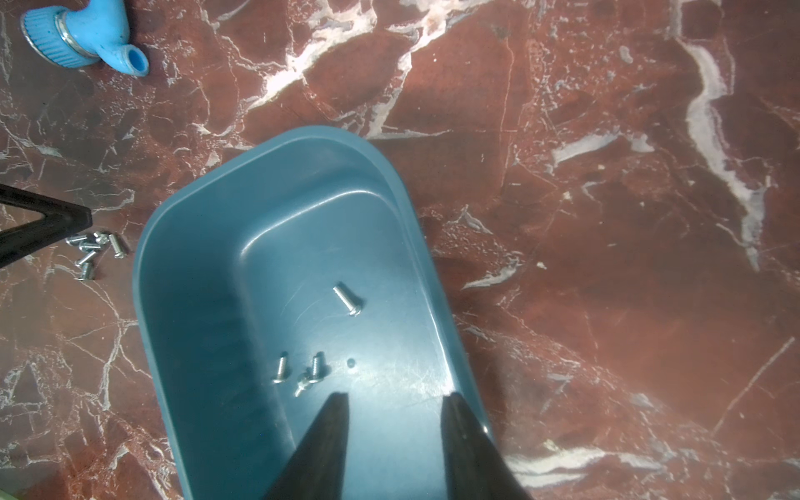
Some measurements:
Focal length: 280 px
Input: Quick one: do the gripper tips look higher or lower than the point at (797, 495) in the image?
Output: The gripper tips are higher in the image.
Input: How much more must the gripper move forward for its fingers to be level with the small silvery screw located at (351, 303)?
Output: 93 mm in the pointing direction.
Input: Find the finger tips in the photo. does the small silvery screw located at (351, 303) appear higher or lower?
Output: The small silvery screw located at (351, 303) is higher in the photo.
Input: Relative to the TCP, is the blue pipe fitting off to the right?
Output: No
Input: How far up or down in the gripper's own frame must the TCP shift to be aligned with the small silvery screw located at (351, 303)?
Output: The gripper should go 30 mm down.
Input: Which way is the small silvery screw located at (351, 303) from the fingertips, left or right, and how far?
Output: It comes to 30 mm left.
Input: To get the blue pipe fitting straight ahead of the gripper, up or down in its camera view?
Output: The answer is up.
